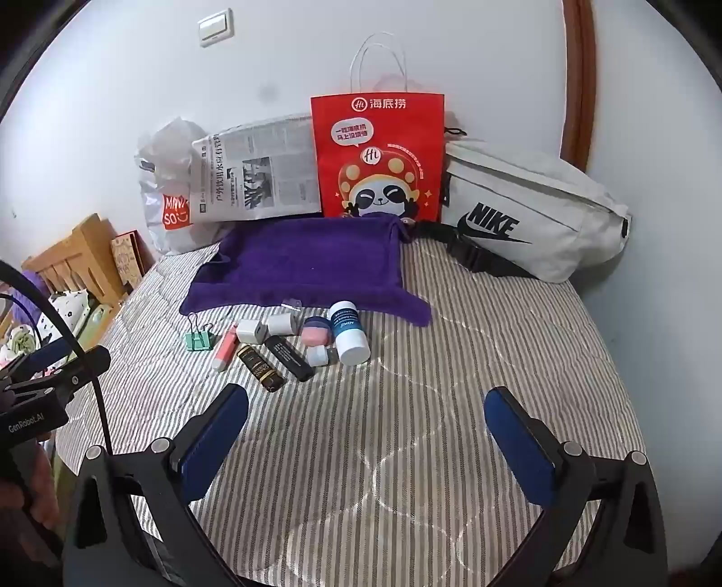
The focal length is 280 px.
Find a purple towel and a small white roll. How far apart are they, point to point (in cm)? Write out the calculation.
Purple towel: at (319, 262), depth: about 46.6 cm
Small white roll: at (282, 324), depth: about 34.0 cm
Gap across the image: about 10.3 cm
Depth gap = 46.6 - 34.0 = 12.6 cm
Total distance = sqrt(gap across the image^2 + depth gap^2) = sqrt(10.3^2 + 12.6^2) = 16.3 cm
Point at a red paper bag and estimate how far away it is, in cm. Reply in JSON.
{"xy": [379, 143], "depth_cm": 42.7}
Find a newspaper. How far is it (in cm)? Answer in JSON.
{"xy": [249, 172], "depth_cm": 47.0}
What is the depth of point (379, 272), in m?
0.436
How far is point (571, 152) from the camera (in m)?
0.427
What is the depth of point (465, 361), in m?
0.312
